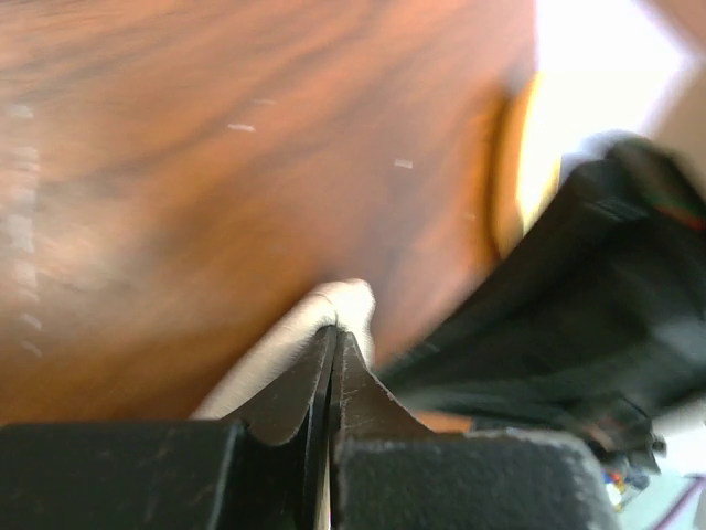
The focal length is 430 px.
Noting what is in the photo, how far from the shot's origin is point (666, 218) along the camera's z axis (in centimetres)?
10.2

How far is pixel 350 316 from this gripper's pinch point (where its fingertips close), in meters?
0.01

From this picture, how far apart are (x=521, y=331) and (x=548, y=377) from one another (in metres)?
0.02

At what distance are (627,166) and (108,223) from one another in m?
0.13

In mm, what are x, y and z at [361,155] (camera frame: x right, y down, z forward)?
(0, -45, 171)

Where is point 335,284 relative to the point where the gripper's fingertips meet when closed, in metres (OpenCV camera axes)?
(-0.001, -0.019, 0.013)

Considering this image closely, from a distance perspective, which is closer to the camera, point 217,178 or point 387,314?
point 217,178

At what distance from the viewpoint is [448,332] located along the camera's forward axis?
0.494ft

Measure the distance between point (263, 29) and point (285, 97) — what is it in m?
0.02

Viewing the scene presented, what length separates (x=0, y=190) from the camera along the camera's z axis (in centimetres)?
7.2

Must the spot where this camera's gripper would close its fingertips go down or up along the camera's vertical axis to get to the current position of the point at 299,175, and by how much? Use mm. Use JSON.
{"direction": "up", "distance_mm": 55}

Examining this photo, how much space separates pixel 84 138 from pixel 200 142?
0.03 m

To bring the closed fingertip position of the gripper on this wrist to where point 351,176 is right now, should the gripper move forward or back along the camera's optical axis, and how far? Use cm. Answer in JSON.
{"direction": "forward", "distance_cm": 1.9}

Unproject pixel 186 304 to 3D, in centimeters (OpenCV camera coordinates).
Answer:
(-4.3, 0.9, 10.8)

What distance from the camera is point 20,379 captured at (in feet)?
0.25

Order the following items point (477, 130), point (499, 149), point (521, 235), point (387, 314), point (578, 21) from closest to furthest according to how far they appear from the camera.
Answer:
point (521, 235)
point (387, 314)
point (477, 130)
point (499, 149)
point (578, 21)

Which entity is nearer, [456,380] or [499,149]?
[456,380]

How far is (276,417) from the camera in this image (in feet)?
0.25

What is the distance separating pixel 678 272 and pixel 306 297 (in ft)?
0.35

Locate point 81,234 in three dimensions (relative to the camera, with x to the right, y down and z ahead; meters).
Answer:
(-0.055, -0.007, 0.084)

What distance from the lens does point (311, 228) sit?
0.488 ft

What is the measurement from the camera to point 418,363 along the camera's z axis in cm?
15.8

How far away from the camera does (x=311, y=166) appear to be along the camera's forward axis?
0.14m

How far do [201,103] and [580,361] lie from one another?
115 millimetres

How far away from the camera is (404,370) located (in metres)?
0.16

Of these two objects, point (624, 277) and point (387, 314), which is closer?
point (624, 277)

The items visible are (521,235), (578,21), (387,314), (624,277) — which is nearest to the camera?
(624,277)
